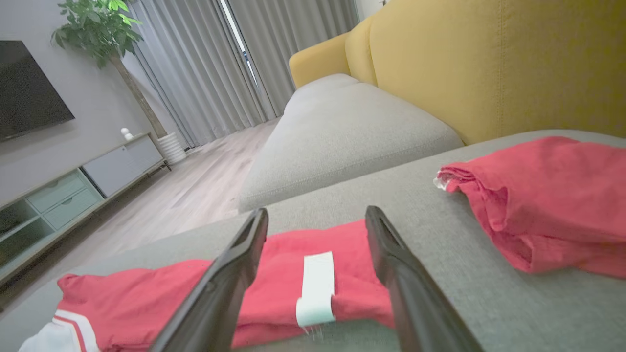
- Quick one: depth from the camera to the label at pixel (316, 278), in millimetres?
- 185 mm.
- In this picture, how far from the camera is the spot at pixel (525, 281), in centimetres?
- About 16 cm from the camera.
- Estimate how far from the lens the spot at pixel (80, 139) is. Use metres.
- 2.22 m, roughly.
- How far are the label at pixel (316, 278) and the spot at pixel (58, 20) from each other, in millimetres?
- Around 3805 mm.
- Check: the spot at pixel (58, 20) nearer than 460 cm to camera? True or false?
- True.
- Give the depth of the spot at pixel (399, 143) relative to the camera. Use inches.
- Close to 21 in.
